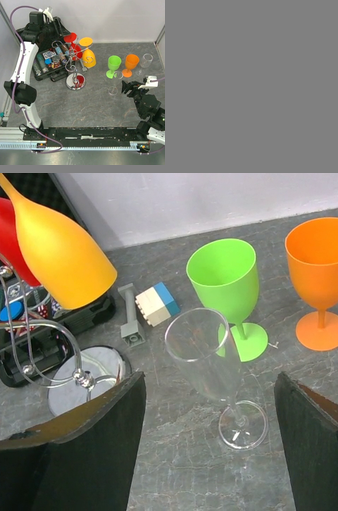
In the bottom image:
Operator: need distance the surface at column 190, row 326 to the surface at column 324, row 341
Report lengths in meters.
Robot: 0.262m
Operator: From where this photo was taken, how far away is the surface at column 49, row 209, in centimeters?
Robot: 33.6cm
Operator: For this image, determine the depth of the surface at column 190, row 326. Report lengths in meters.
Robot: 0.257m
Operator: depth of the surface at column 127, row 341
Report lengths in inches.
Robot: 21.6in
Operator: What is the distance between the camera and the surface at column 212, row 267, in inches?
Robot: 15.4in
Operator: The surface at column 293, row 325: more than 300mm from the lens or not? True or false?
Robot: true
